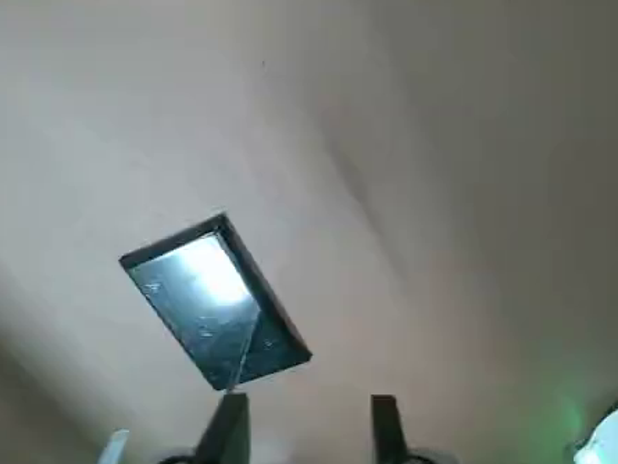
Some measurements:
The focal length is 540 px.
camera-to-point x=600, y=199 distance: 519 mm.
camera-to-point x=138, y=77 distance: 510 mm.
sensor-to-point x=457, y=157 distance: 514 mm.
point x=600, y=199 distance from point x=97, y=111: 502 mm.
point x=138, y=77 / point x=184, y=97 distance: 45 mm.
